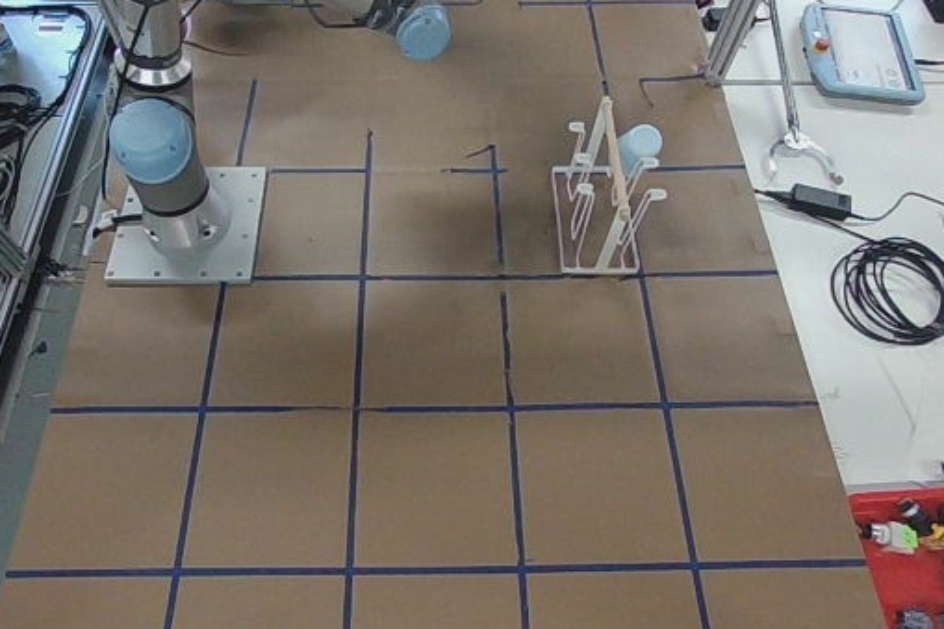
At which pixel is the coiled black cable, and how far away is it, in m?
(894, 292), 1.228 m
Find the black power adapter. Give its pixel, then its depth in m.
(815, 197), 1.330 m
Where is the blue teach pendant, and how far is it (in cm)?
(850, 52), 151.8 cm
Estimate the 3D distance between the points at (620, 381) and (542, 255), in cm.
26.1
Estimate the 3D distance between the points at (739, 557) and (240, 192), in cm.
100.5
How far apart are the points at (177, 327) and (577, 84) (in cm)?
91.6
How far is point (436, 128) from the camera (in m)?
1.351
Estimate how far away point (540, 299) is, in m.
1.155
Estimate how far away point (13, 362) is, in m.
2.001
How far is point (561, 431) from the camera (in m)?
1.042
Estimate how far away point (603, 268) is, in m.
1.171
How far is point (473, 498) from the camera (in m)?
0.994
